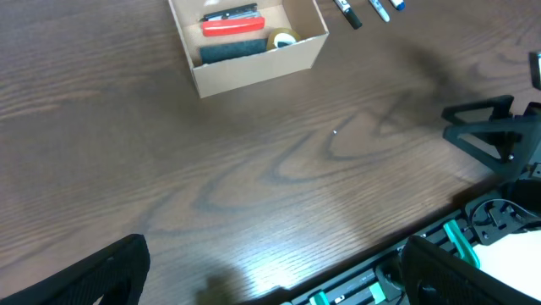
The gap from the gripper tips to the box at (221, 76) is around 325 mm.
